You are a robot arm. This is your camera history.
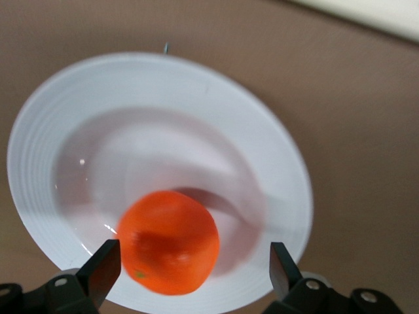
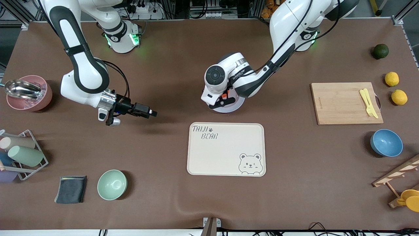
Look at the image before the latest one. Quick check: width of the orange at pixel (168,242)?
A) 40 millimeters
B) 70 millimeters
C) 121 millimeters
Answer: B)
